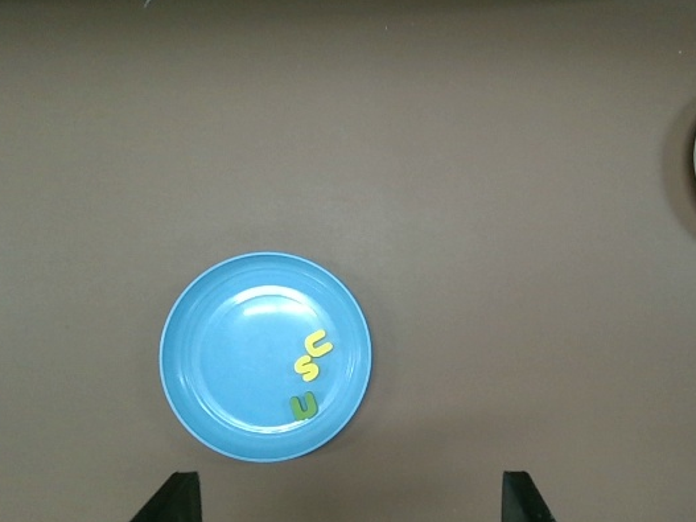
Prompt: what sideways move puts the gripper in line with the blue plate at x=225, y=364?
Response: left by 14.7 cm

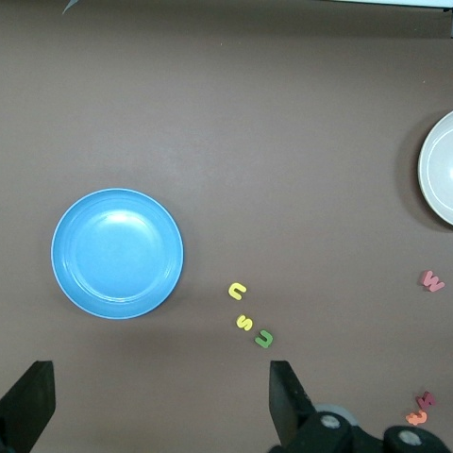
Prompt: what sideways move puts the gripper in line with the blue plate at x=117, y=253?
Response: left by 9.7 cm

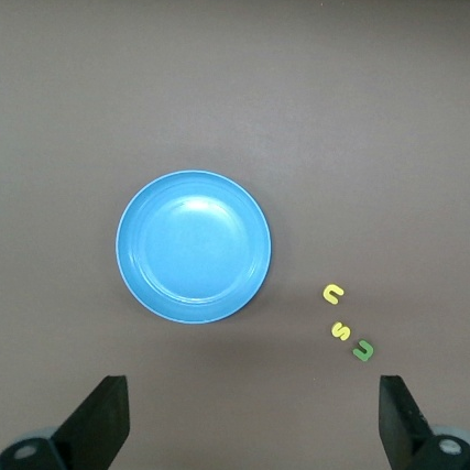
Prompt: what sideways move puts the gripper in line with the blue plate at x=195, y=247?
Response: left by 10.5 cm

